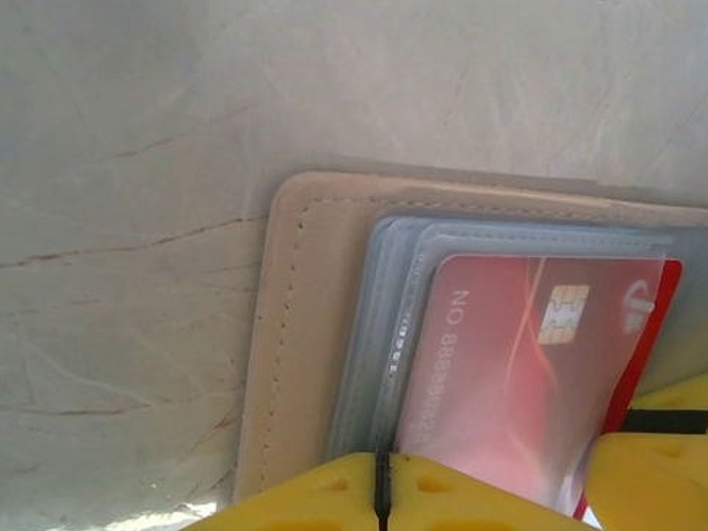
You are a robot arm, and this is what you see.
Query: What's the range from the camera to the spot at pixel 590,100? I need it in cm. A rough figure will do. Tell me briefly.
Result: Somewhere near 9cm.
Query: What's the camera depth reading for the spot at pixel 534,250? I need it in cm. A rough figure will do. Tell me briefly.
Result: Looks like 9cm.
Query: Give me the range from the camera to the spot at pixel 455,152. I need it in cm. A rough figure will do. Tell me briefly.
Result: 8cm or so.
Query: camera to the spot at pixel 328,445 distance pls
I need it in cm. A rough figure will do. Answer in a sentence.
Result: The spot at pixel 328,445 sits about 9cm away.
